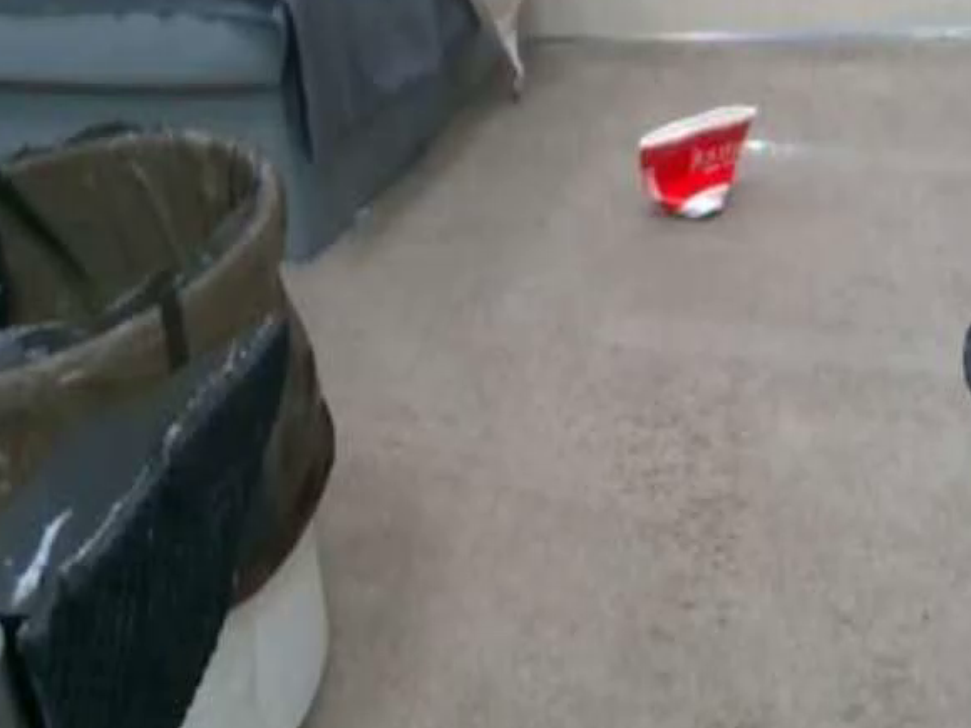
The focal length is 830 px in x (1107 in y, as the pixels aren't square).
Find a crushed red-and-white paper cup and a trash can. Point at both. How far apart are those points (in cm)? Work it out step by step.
Crushed red-and-white paper cup: at (687, 156), depth ≈ 95.0 cm
Trash can: at (62, 285), depth ≈ 52.5 cm
Offset in the image plane ≈ 49.8 cm
Depth offset = 95.0 - 52.5 = 42.5 cm
Straight-line distance = √(offset in the image plane² + depth offset²) = √(49.8² + 42.5²) = 65.5 cm
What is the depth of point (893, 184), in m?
0.99
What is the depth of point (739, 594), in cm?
54.5
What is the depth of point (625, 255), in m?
0.92
